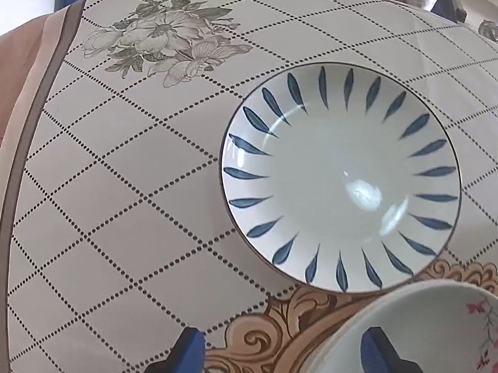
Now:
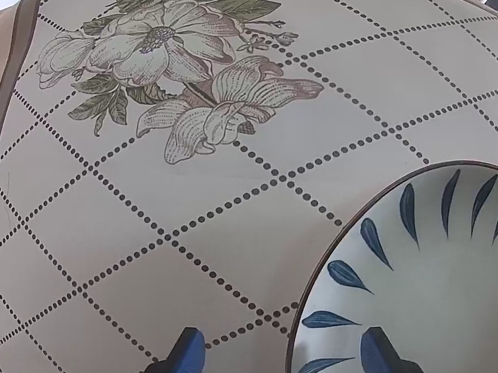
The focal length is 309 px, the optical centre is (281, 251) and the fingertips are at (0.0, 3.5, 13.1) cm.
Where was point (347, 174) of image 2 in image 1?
[263, 84]
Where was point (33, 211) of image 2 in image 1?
[74, 122]
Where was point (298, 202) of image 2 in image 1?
[235, 99]
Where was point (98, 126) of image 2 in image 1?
[124, 74]
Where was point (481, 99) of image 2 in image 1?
[358, 45]
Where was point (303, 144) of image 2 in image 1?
[238, 74]
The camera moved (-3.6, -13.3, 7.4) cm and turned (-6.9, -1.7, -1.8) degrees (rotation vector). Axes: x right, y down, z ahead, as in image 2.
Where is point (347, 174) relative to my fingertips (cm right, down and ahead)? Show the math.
Match in image 1: (263, 84)
Lens distortion: too large to triangulate
Estimated depth: about 14.6 cm
Right of the camera: about 3.2 cm
Down from the camera: about -3.8 cm
Offset = (right, down, depth) - fingertips = (3.2, -3.8, 14.6) - (0.0, 3.5, 13.1) = (3.2, -7.3, 1.5) cm
Between the fingers? no
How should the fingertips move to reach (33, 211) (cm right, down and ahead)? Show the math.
Match in image 1: (74, 122)
Lens distortion: too large to triangulate
Estimated depth: about 14.3 cm
Right of the camera: about -15.2 cm
Down from the camera: about -2.5 cm
Offset = (right, down, depth) - fingertips = (-15.2, -2.5, 14.3) - (0.0, 3.5, 13.1) = (-15.2, -6.0, 1.2) cm
Between the fingers? no
